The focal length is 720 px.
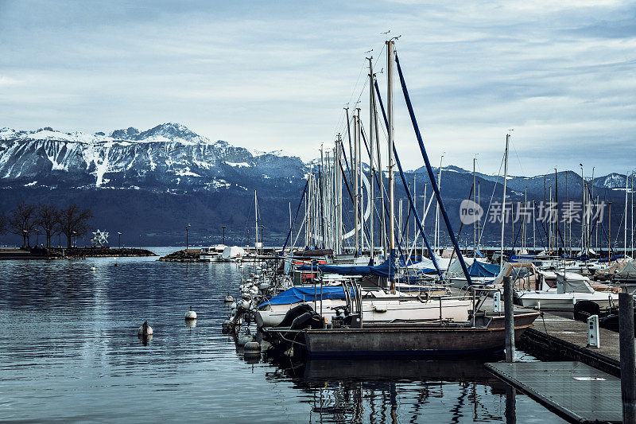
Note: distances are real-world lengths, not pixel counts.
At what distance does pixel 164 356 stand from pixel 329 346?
8.14 meters

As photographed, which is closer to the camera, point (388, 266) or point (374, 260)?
point (388, 266)

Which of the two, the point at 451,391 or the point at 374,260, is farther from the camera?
the point at 374,260

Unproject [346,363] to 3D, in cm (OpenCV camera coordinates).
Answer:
(110, 589, 2811)

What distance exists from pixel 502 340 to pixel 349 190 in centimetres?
3352

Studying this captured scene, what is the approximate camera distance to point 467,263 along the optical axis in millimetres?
63344

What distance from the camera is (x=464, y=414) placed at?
20953 mm

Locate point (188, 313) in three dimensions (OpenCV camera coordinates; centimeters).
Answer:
(-841, 659, 4666)

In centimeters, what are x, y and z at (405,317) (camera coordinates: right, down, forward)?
(368, 447, 3047)

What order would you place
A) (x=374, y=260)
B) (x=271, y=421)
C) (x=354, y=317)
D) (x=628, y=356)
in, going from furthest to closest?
(x=374, y=260)
(x=354, y=317)
(x=271, y=421)
(x=628, y=356)

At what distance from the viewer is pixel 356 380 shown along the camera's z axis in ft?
83.8

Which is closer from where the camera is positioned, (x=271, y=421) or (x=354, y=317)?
(x=271, y=421)

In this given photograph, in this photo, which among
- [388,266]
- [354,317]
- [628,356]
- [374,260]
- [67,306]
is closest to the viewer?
[628,356]

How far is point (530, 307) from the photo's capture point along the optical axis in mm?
44469

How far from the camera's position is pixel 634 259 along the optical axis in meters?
76.0

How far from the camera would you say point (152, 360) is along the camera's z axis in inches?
1209

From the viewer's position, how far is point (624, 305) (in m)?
16.0

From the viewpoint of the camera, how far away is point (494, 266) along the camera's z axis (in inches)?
2254

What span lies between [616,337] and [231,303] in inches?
1401

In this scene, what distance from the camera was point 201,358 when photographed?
3125 cm

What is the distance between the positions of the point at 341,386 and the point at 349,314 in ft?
18.2

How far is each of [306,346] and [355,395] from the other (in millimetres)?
5462

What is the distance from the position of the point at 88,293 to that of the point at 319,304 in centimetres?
4492
